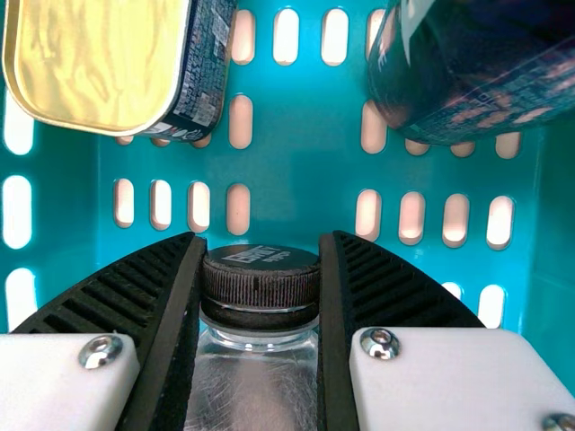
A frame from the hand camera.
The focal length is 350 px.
Prompt: Tell me: the dark package located at (472, 72) or the coffee bottle located at (260, 280), which is nearer the camera?
Response: the dark package

Prompt: Tell me: the surface at (382, 294) or the surface at (473, 264), which is nearer the camera?
Response: the surface at (382, 294)

Prompt: Tell me: the yellowish lid located at (99, 64) or the surface at (564, 140), which is nearer the camera?
Response: the yellowish lid located at (99, 64)

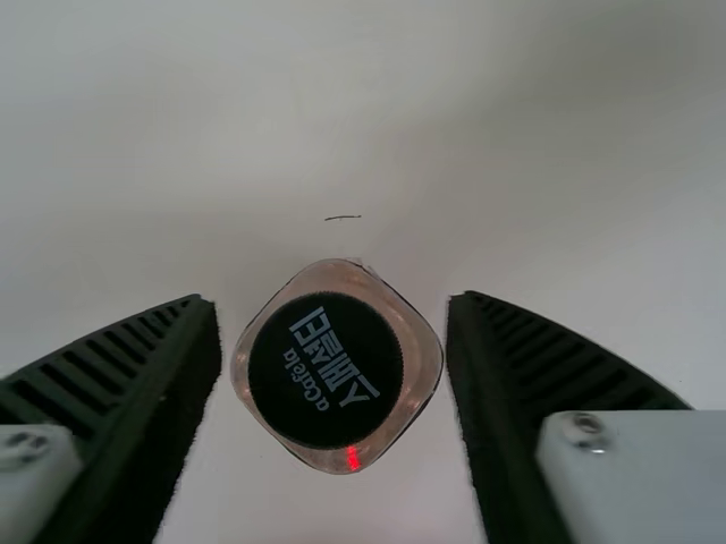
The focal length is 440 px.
Prompt: Tell me: the worktop located at (545, 147) or the coffee bottle located at (334, 365), which is nearer the camera?
Response: the coffee bottle

Prompt: Tell me: the surface at (494, 305) or the surface at (293, 42), which is nearer the camera?
Response: the surface at (494, 305)

